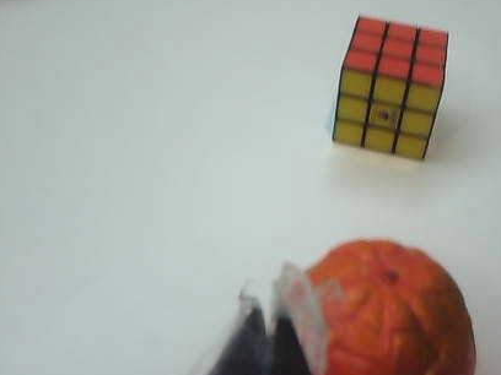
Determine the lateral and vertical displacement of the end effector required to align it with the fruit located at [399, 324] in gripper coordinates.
3.4 cm to the right; 7.0 cm down
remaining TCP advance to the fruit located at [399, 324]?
6.1 cm
